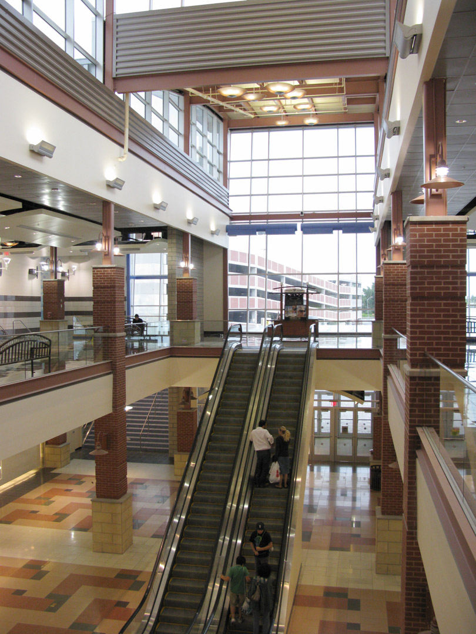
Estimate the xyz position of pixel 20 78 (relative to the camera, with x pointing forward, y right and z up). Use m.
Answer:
(9.89, -4.07, 4.47)

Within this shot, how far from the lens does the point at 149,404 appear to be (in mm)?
25562

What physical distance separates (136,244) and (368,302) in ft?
41.2

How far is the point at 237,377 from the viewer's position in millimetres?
14508

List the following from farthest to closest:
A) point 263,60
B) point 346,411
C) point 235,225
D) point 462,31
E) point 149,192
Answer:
1. point 235,225
2. point 346,411
3. point 149,192
4. point 263,60
5. point 462,31

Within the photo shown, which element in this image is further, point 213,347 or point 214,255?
point 214,255

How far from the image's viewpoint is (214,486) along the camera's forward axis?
11625 millimetres

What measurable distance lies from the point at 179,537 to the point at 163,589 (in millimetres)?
1038

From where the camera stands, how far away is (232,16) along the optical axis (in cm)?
1257

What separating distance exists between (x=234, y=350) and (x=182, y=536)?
6.04m

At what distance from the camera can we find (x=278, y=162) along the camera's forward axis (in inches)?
1117

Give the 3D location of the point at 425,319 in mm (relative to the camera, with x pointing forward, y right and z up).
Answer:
(6059, 2157, -24)

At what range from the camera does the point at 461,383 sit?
13.8ft

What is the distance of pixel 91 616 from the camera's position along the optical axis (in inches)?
406

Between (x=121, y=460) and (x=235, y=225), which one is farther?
(x=235, y=225)

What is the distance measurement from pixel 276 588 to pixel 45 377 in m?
5.89

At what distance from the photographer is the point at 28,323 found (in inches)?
996

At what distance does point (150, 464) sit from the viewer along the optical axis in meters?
21.1

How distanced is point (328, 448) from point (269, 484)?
12386 millimetres

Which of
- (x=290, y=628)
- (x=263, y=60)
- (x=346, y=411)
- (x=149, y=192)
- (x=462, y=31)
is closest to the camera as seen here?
(x=462, y=31)

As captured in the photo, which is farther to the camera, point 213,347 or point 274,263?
point 274,263

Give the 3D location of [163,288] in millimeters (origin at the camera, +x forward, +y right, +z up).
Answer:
(29891, -4214, 1616)

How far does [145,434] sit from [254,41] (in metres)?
16.8
